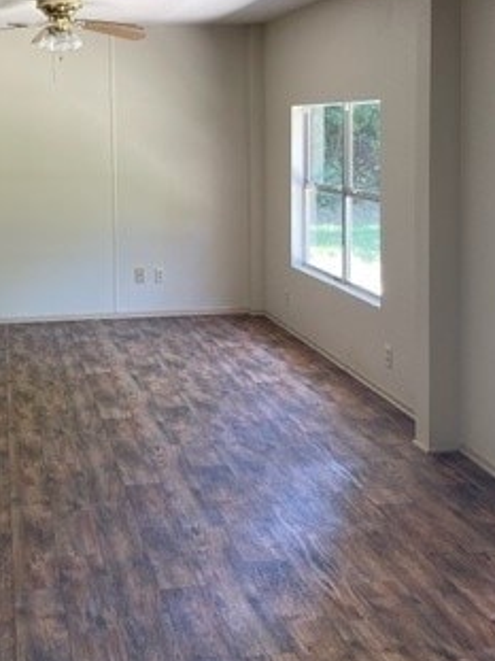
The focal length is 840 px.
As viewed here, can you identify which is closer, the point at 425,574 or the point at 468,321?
the point at 425,574

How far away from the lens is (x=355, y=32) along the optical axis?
5.13 m

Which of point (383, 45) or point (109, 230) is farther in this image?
point (109, 230)

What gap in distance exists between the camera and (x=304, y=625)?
286 centimetres

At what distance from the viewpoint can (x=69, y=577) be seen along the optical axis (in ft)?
10.1

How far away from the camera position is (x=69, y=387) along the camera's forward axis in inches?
208

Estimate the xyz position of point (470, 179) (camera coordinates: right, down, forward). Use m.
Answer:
(1.03, -0.71, 4.00)

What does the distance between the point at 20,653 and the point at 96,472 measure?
140 cm

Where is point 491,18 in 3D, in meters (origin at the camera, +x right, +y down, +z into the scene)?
(1.07, -1.38, 3.69)

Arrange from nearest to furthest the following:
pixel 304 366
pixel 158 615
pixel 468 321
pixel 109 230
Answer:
1. pixel 158 615
2. pixel 468 321
3. pixel 304 366
4. pixel 109 230

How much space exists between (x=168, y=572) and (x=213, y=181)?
4.55m

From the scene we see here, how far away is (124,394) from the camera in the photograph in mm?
5171

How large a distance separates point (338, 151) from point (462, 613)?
3.53 meters

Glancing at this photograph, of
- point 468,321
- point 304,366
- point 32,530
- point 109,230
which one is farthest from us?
point 109,230

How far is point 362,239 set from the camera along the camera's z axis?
562 centimetres

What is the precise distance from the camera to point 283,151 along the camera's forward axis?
6.61 meters

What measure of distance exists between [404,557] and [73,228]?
4.44 meters

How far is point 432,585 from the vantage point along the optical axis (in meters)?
3.13

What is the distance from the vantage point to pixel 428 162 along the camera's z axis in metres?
4.06

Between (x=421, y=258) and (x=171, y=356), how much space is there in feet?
7.76

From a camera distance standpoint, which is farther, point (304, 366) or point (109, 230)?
point (109, 230)

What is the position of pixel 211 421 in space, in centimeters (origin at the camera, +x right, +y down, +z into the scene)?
(-21, 49, 474)

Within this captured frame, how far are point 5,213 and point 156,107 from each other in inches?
60.9
